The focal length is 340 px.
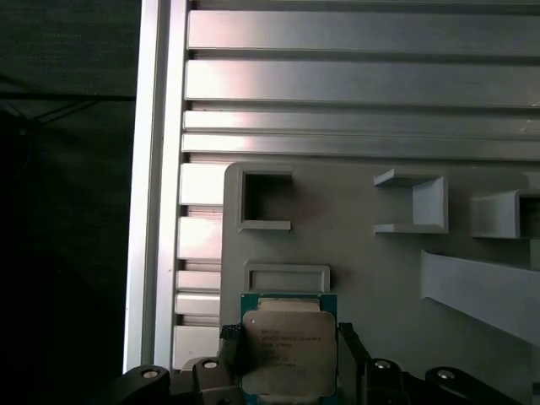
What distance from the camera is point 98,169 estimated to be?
3.643 feet

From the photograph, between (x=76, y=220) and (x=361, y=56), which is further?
(x=76, y=220)

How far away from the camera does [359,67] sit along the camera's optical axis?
25.1 cm

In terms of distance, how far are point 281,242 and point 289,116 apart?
0.094 metres

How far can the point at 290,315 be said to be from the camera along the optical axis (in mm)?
150

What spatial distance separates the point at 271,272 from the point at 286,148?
0.301ft

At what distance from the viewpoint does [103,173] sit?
1.109 metres

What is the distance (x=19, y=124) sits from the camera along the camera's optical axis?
995 mm

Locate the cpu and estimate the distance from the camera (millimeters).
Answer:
[288, 353], 149 millimeters

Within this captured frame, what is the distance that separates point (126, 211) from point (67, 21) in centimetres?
71.3

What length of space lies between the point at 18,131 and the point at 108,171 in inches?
11.76

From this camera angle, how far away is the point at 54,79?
114.6cm

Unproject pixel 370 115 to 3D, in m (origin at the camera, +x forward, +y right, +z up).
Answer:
(0.249, 0.077, 0.068)

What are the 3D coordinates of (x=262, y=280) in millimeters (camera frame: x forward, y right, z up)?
(228, -4, -51)

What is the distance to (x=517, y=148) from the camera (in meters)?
0.244

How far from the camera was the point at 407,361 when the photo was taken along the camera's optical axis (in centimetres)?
23.1
